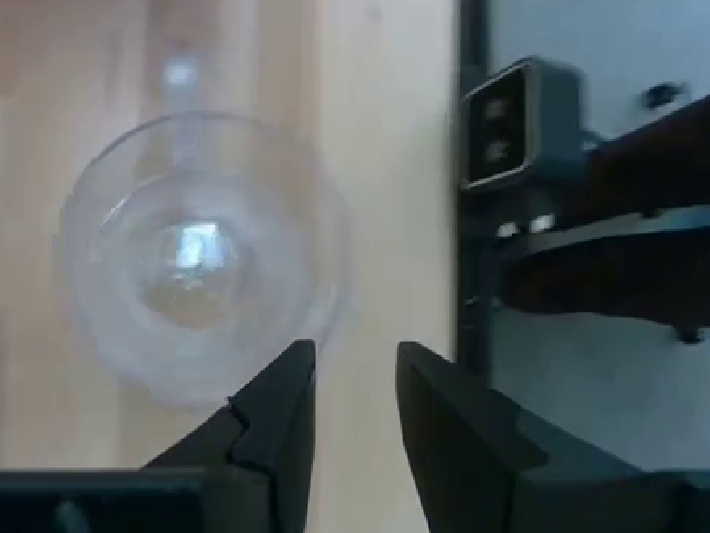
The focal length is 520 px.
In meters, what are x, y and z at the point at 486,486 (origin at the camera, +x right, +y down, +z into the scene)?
(0.016, 0.027, 0.066)

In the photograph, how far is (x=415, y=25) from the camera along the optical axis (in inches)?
9.96

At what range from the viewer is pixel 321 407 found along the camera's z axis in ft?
0.73

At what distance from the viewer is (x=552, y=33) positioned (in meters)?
1.37

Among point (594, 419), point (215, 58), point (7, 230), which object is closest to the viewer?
point (7, 230)

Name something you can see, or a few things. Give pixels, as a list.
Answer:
- glass cup [200,275]

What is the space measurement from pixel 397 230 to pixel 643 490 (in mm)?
205

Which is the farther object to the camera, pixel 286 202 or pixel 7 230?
pixel 286 202

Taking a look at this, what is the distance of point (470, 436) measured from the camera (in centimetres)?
7.0

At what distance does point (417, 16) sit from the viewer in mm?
254

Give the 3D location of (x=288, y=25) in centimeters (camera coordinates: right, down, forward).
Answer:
(-3.0, -10.7, 23.0)

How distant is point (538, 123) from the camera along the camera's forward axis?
21.2cm

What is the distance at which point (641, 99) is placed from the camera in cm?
146.3

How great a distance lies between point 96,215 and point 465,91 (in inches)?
7.06

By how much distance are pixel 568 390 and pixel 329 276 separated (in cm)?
120.3

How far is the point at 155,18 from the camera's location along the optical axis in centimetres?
20.9

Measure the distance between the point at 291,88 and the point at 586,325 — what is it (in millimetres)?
1254

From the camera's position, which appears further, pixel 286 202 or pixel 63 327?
pixel 286 202
